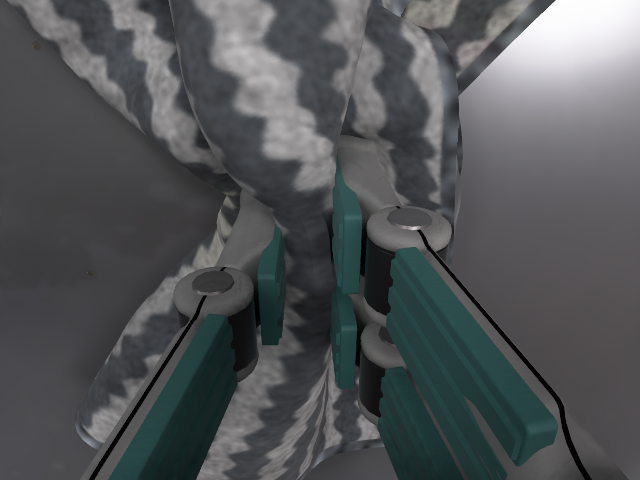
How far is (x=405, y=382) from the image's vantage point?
0.302 ft

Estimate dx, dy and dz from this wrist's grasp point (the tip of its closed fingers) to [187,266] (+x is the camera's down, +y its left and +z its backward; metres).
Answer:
(0.008, 0.038, -0.025)

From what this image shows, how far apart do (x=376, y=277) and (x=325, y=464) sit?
0.153 meters

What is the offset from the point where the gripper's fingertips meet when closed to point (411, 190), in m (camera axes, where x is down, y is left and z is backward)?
(-0.013, -0.028, -0.005)

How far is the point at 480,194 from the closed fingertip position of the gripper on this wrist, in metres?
0.060

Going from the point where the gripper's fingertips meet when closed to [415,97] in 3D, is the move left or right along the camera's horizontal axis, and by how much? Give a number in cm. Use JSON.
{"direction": "right", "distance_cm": 2.5}

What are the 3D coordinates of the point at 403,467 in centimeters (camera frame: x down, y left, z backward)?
(4.1, -1.5, -9.1)

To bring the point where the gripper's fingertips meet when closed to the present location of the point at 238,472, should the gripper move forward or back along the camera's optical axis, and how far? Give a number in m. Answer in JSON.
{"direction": "forward", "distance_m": 0.018}

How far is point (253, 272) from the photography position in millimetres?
106

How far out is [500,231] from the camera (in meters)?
0.162

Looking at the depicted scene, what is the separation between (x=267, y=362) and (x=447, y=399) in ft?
0.224

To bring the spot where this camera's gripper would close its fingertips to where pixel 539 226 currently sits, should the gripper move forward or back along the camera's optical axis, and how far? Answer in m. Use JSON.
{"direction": "forward", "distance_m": 0.031}

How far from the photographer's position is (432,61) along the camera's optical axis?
0.381ft

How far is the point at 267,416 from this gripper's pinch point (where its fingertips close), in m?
0.048

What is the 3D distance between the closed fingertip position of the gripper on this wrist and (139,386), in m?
0.069

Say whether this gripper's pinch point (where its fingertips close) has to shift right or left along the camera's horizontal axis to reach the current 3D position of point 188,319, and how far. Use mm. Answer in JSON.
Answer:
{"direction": "left", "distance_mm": 21}

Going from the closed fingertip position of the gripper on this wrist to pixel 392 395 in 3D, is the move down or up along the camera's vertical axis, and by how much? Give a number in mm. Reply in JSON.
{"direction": "down", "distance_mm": 28}

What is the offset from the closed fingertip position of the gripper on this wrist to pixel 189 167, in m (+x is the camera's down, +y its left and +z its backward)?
(-0.019, 0.031, -0.001)

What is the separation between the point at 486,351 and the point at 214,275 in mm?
54

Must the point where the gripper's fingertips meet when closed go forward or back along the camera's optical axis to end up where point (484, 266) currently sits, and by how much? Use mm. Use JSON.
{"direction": "forward", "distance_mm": 38}
